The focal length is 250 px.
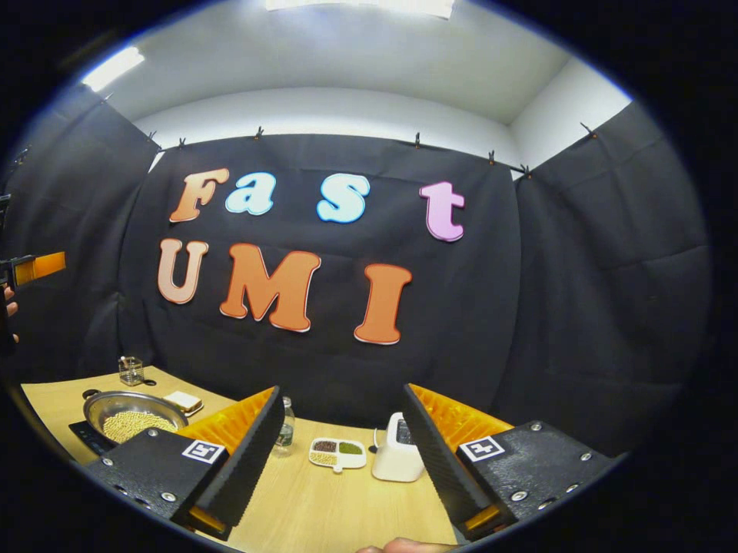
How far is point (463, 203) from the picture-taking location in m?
0.919

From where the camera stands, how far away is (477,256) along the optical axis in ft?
2.896

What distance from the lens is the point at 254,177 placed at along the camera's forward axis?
2.970ft

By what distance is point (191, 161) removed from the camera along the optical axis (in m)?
0.923

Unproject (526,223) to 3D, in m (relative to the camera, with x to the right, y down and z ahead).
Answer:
(0.700, -0.263, 0.903)

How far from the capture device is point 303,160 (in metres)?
0.933

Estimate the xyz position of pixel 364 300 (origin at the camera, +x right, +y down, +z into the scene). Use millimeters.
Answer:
(-14, 95, 844)

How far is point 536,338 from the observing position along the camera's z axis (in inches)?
28.53

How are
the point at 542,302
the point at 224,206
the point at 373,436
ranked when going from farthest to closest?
the point at 224,206 → the point at 542,302 → the point at 373,436

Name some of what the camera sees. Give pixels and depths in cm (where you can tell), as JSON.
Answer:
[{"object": "steel pot", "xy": [134, 403]}, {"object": "glass holder", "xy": [131, 371]}, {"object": "black induction cooktop", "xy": [88, 438]}, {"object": "water bottle", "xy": [286, 424]}, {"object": "plate", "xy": [197, 410], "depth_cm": 52.2}, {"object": "white appliance", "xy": [397, 458], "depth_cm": 40.1}]

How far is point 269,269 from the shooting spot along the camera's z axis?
837 mm

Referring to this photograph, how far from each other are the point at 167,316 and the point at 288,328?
1.900 feet

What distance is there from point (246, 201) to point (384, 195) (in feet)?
1.852

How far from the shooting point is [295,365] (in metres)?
0.798

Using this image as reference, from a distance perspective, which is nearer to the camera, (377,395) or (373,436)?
(373,436)

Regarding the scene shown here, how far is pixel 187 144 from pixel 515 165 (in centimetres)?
185.1

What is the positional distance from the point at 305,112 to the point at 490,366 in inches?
83.13
